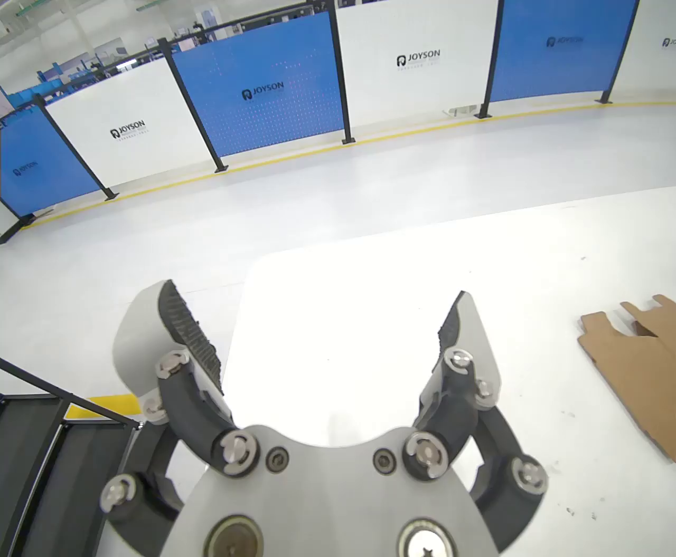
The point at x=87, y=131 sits 226.4 cm from the camera.
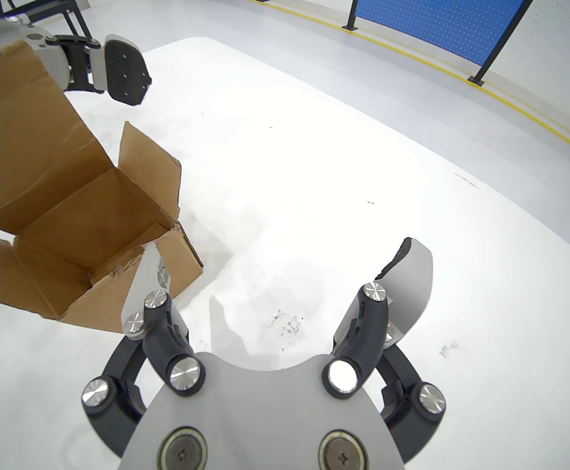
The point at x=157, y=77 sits 38.4 cm from the camera.
